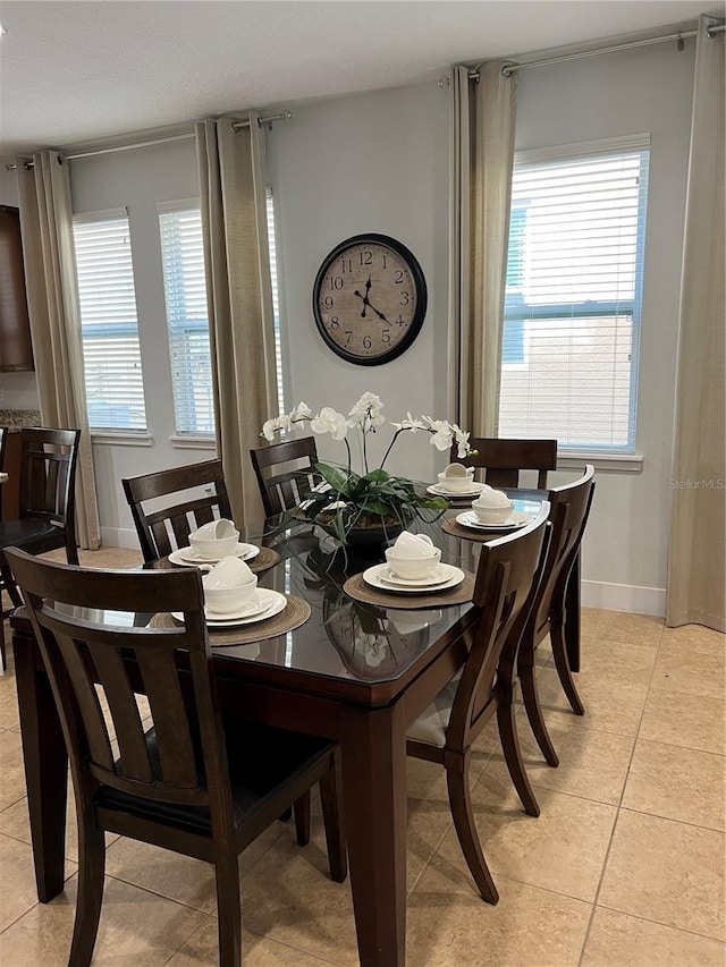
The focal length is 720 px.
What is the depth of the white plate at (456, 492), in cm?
297.9
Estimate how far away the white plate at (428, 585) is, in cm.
186.2
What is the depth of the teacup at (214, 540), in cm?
206.4
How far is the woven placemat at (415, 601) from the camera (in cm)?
180.0
